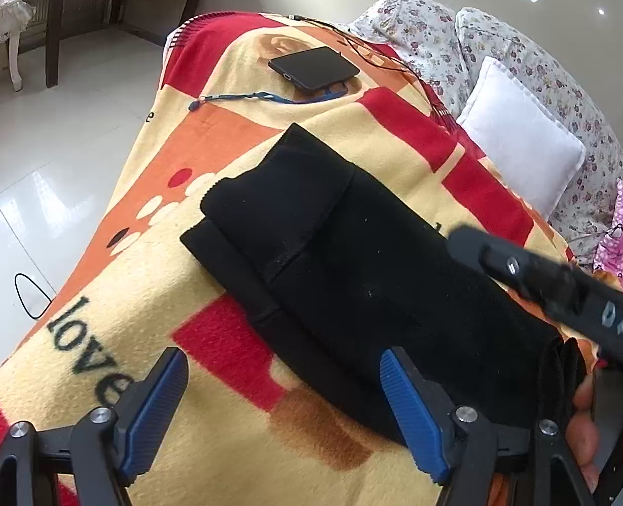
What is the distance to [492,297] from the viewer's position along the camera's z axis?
0.20 meters

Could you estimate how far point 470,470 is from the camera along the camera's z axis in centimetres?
5.2

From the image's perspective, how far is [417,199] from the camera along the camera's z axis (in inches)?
10.50

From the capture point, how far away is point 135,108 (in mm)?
990

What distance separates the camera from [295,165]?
184 mm

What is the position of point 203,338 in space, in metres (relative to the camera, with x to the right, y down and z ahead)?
(-0.048, 0.038, 0.129)

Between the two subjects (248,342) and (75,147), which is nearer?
(248,342)

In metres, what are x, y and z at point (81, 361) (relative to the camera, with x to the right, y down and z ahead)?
(-0.090, 0.042, 0.093)

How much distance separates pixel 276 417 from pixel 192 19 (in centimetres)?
59.2

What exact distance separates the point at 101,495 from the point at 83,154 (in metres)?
1.06

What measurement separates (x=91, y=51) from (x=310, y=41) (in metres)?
1.52

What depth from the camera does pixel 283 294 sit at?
0.433 feet

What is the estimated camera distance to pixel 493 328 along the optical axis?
19.1cm

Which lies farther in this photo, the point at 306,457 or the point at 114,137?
the point at 114,137

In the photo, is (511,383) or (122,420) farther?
(511,383)

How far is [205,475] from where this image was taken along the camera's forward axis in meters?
0.09

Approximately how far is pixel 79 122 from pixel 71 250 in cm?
57.8
